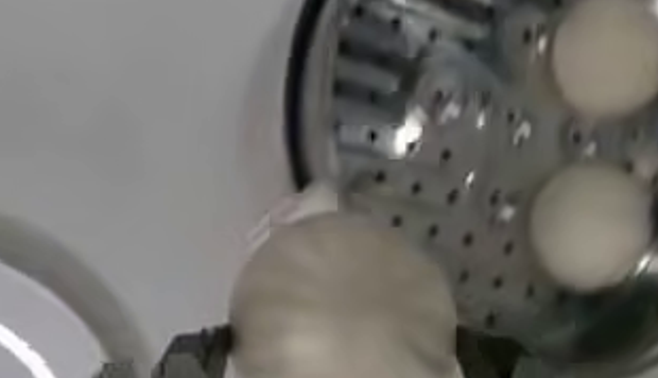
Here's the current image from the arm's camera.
How far into the scene is the point at [614, 141], counting from the camera in millimetres? Roughly is fine. Reply in plain English.

It's 468 mm away.

The point at [230, 107] from the point at [608, 308], distance in millimetres? Roughly is fine. Reply in plain English.

My estimate is 299 mm.

the depth at the point at [608, 308] in millimetres? Roughly is fine. Reply in plain English.

The depth is 445 mm.

What depth does the camera see the point at [397, 94] at in millimetres? Roughly is fine. Reply in plain English.

Roughly 414 mm from the viewpoint.

